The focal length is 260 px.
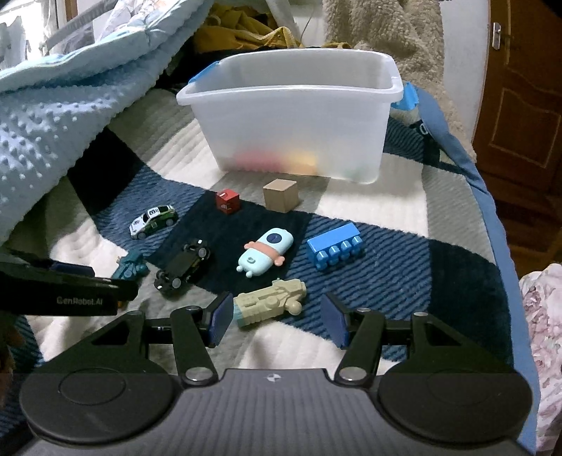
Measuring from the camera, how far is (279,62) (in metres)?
0.356

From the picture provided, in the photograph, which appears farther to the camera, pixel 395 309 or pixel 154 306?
pixel 154 306

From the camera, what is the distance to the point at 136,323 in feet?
0.251

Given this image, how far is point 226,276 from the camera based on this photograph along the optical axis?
234 mm

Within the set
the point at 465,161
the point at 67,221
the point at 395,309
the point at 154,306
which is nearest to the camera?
the point at 395,309

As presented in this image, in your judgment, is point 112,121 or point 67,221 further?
point 112,121

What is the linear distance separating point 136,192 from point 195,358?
348mm

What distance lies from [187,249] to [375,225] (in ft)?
0.630

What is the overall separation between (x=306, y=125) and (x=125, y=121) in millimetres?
290

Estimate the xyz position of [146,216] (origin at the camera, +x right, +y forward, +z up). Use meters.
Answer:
(-0.158, 0.288, 0.022)

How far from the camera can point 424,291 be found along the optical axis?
19.4 centimetres

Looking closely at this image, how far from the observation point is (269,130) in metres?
0.298

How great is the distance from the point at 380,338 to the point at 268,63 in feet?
1.403

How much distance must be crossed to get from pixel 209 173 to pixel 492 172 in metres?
1.779

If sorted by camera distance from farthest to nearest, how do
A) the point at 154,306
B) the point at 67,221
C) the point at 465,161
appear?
the point at 465,161, the point at 67,221, the point at 154,306

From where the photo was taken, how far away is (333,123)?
265 mm

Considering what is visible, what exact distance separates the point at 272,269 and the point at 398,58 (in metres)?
0.534

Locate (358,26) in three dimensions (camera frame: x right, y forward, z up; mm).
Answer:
(187, 438, 483)

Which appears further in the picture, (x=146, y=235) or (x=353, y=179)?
(x=353, y=179)

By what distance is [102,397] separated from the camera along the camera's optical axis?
0.129ft

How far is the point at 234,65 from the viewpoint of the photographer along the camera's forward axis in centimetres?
36.7

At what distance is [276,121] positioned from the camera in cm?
28.3

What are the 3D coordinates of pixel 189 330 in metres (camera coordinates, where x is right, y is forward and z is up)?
(-0.029, 0.080, -0.032)
